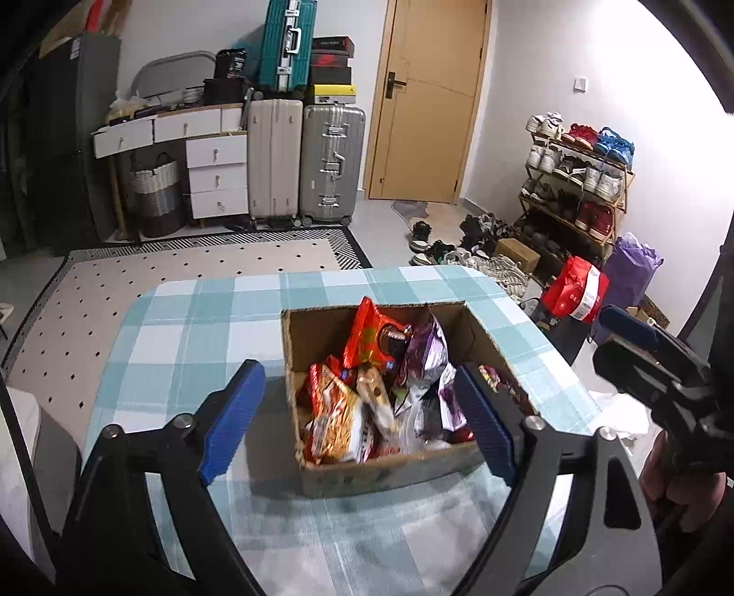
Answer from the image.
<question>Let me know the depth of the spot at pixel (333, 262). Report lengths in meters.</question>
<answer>Around 1.679 meters.</answer>
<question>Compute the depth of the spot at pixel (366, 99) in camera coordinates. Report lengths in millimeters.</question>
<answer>1872 millimeters from the camera.</answer>
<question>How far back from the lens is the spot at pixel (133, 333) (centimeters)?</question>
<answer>About 38.2 centimeters from the camera.</answer>
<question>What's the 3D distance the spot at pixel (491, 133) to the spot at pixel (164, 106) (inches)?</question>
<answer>About 106.0 inches.</answer>
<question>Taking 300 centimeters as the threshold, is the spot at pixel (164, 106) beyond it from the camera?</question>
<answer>No</answer>
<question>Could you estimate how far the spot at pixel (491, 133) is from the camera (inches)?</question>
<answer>It's 84.5 inches away.</answer>
